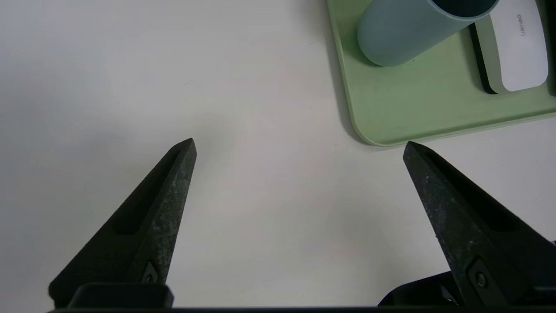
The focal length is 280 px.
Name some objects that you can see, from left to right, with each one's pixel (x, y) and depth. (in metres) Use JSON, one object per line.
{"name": "blue-gray cup", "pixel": [390, 32], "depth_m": 0.235}
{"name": "green tray", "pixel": [439, 92], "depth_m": 0.303}

